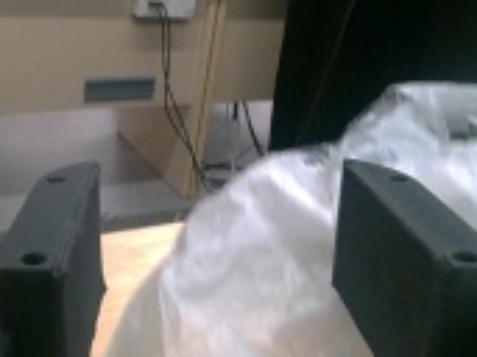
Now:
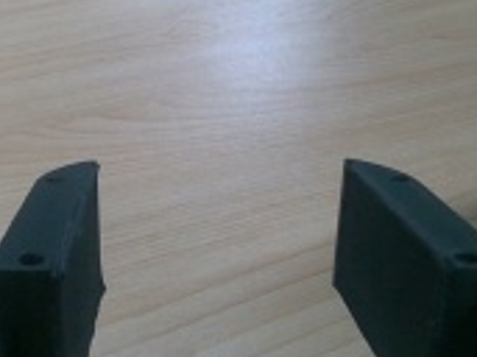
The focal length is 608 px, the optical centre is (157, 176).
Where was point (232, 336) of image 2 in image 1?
out of view
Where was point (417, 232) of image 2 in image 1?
on the gripper
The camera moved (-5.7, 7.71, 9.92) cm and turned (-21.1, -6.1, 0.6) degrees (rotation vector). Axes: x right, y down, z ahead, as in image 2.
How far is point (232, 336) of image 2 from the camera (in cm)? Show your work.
Same point in image 1: out of view, so can't triangulate
Depth ≈ 21.4 cm
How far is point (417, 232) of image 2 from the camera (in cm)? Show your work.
Same point in image 1: it moves with the camera, so can't triangulate
Depth ≈ 8.0 cm
